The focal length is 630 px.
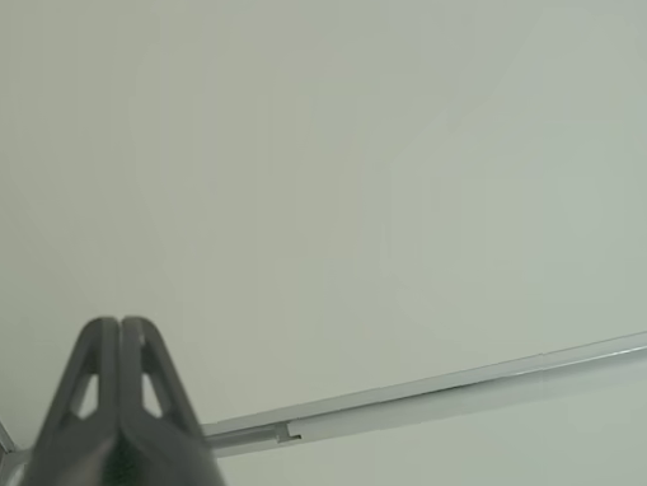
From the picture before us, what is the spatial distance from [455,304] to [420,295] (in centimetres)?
4.8

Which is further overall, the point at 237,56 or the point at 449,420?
the point at 449,420

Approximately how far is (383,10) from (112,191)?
0.34 meters

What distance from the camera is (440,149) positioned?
0.75m

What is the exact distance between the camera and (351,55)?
68.4 cm

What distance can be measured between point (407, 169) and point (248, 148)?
0.18 meters

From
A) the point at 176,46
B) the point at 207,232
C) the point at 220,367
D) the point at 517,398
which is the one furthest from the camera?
the point at 517,398

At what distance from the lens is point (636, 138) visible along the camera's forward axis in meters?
0.79

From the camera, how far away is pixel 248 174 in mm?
721

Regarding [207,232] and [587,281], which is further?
[587,281]

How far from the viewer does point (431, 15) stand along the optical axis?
68.4 cm

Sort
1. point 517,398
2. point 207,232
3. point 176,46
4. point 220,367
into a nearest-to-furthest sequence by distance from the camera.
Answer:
point 176,46 → point 207,232 → point 220,367 → point 517,398

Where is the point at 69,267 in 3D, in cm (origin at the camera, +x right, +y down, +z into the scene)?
(-31.0, 2.8, 73.0)

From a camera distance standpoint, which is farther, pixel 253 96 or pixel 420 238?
pixel 420 238

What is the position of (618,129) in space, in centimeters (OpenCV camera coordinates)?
(30.4, -11.9, 78.2)

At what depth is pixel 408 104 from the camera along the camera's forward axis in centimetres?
72.2

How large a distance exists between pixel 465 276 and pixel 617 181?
186 mm

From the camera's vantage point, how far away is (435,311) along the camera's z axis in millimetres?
856

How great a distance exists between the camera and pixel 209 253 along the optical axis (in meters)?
0.76

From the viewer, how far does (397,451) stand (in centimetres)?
94.7

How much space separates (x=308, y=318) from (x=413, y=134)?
25.7 cm

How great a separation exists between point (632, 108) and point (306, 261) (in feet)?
1.22

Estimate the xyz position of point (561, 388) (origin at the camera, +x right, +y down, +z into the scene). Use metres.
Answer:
(0.305, 0.195, 0.924)
